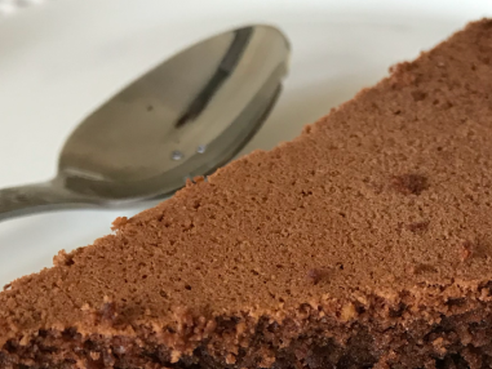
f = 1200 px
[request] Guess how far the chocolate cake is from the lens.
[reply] That's 12.9 cm.
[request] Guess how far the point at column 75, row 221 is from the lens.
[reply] That's 16.3 cm.
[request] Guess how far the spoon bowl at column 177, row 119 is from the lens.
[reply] That's 17.1 cm.
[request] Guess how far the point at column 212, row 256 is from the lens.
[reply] That's 13.5 cm.
